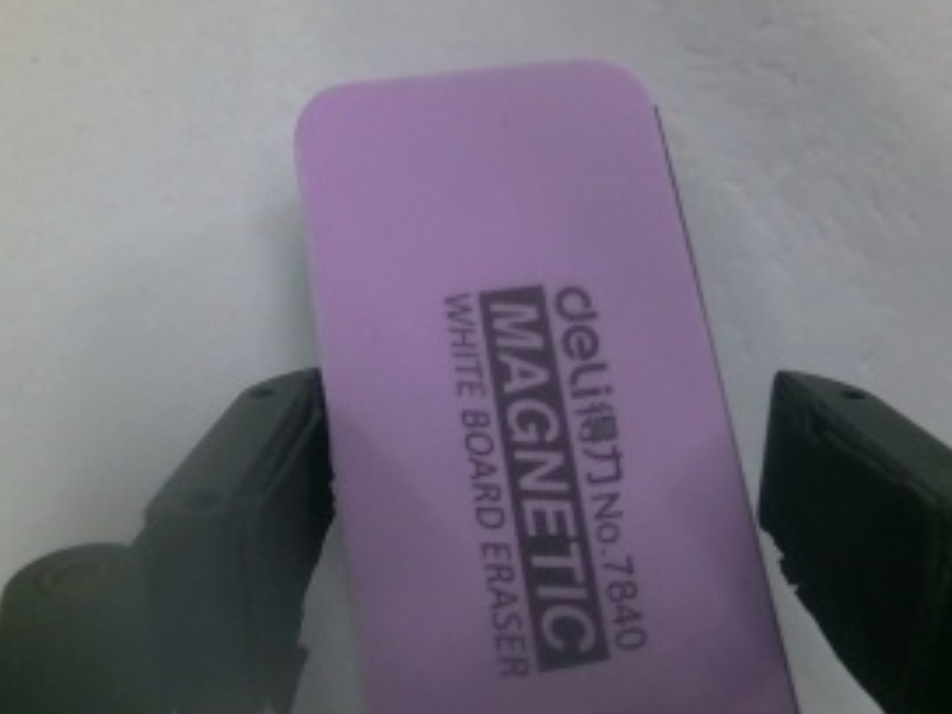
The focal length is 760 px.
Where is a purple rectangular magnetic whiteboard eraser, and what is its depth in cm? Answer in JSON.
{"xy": [575, 670], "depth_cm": 7.7}
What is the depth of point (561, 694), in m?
0.077
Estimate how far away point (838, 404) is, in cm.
8.2
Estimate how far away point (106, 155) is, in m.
0.127
